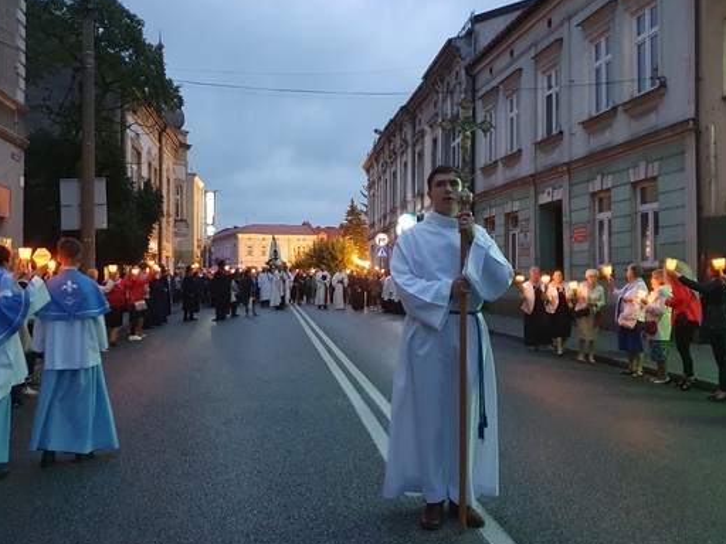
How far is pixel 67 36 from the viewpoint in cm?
2849

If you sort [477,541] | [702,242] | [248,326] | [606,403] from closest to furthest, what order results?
[477,541] → [606,403] → [702,242] → [248,326]

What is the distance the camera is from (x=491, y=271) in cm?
483

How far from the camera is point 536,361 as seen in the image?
1456 cm

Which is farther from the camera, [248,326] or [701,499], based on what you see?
[248,326]

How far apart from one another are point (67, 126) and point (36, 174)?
222 centimetres

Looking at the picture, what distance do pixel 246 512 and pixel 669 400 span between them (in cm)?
673

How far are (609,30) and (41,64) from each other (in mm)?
19106

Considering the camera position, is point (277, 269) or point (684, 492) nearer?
point (684, 492)

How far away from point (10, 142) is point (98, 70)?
1007cm

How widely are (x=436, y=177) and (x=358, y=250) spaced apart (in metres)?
74.3

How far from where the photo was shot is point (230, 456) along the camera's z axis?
263 inches

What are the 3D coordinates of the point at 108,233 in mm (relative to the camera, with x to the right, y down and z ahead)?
(-8469, -1295, 27626)

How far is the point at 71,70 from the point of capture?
1263 inches

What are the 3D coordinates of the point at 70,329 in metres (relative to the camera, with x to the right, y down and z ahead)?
(-2.33, 0.46, 6.61)

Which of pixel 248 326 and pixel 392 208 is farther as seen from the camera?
pixel 392 208

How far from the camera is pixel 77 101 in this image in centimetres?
3148

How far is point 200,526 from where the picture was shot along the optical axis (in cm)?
485

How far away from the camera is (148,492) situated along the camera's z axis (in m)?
5.60

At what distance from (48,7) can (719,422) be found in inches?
1042

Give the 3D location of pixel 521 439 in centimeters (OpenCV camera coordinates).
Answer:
(137, 146, 749)

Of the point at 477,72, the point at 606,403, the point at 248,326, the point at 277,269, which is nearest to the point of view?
the point at 606,403

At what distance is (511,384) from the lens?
11.3 m
